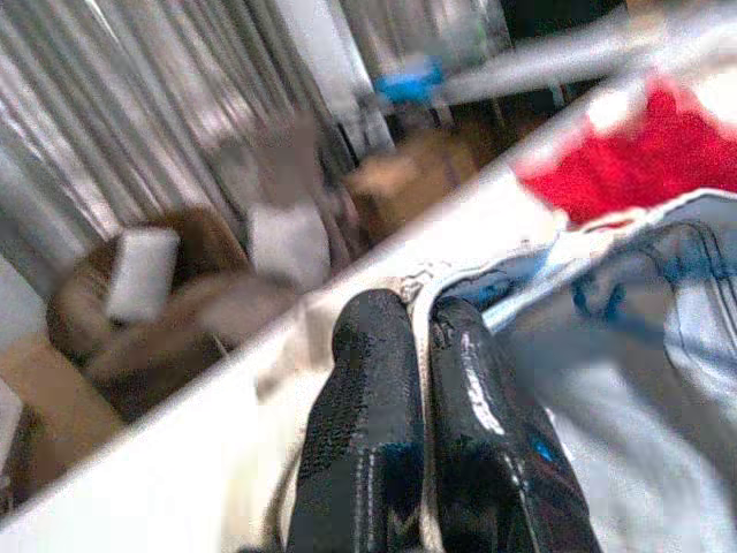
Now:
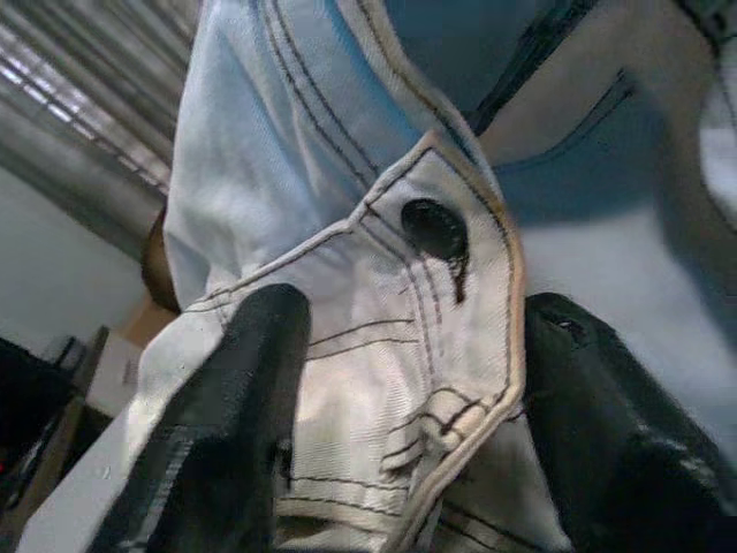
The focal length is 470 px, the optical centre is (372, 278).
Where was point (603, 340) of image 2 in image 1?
on the gripper
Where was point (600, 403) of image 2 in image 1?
on the gripper
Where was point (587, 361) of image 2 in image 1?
on the gripper
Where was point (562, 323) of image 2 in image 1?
on the gripper
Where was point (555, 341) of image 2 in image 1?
on the gripper
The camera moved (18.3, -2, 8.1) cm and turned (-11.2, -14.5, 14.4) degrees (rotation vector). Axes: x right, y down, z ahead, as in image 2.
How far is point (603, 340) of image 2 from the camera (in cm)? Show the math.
Same point in image 1: it moves with the camera, so can't triangulate
Depth by eye ≈ 7.3 cm
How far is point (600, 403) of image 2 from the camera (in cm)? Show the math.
Same point in image 1: it moves with the camera, so can't triangulate
Depth by eye ≈ 6.6 cm
